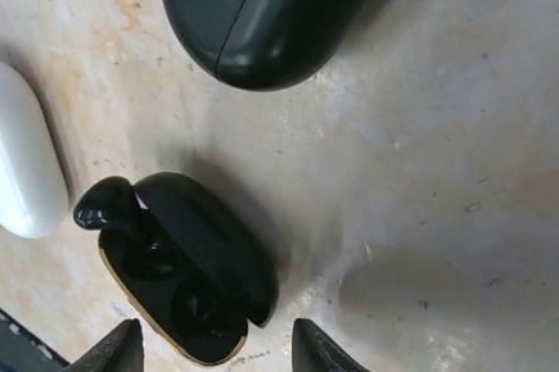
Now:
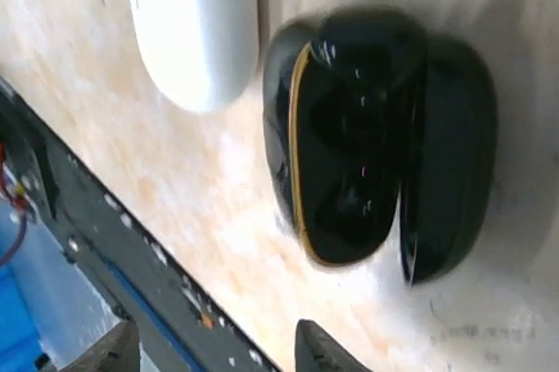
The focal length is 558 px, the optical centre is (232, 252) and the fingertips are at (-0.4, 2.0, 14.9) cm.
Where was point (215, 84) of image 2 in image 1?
[37, 219]
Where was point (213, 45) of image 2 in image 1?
[29, 194]
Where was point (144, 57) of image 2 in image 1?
out of view
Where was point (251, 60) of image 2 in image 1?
[61, 201]
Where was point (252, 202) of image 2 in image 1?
[96, 296]
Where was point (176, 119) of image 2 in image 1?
[31, 242]
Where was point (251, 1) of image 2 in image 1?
[53, 161]
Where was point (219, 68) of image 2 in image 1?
[37, 208]
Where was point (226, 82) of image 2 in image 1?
[46, 216]
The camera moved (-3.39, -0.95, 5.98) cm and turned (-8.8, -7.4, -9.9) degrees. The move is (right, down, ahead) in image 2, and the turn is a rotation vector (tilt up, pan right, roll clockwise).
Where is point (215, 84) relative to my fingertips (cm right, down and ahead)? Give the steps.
Match in image 1: (37, 219)
Lens distortion: small
Corrected for the turn = (37, 219) rotated by (8.8, 7.4, 9.9) degrees = (127, 108)
Disparity in x = 127 - 215 = -88 px
Pixels from centre = 127 - 232 = -105 px
Depth = (focal length · move right - pixels from centre · move ahead) / disparity = (558 · (-3.39) - (-105) · 5.98) / (-88) = (-1891.62 - (-627.9)) / (-88) = -1263.72 / (-88) = 14.4 cm
Right of the camera = (x - centre x) · depth / focal length = (215 - 232) · 14.4 / 558 = -0.4 cm
Down from the camera = (y - centre y) · depth / focal length = (84 - 252) · 14.4 / 558 = -4.3 cm
From the fingertips = (right, down, depth) - fingertips = (-0.4, -4.3, 14.4) - (-0.4, 2.0, 14.9) = (0.0, -6.3, -0.5) cm
Between the fingers? no
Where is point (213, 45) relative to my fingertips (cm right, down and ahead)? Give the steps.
Match in image 1: (29, 194)
Lens distortion: small
Corrected for the turn = (29, 194) rotated by (8.8, 7.4, 9.9) degrees = (122, 81)
Disparity in x = 122 - 213 = -91 px
Pixels from centre = 122 - 232 = -110 px
Depth = (focal length · move right - pixels from centre · move ahead) / disparity = (558 · (-3.39) - (-110) · 5.98) / (-91) = (-1891.62 - (-657.8)) / (-91) = -1233.82 / (-91) = 13.6 cm
Right of the camera = (x - centre x) · depth / focal length = (213 - 232) · 13.6 / 558 = -0.5 cm
Down from the camera = (y - centre y) · depth / focal length = (45 - 252) · 13.6 / 558 = -5.0 cm
From the fingertips = (right, down, depth) - fingertips = (-0.5, -5.0, 13.6) - (-0.4, 2.0, 14.9) = (-0.1, -7.0, -1.3) cm
Between the fingers? no
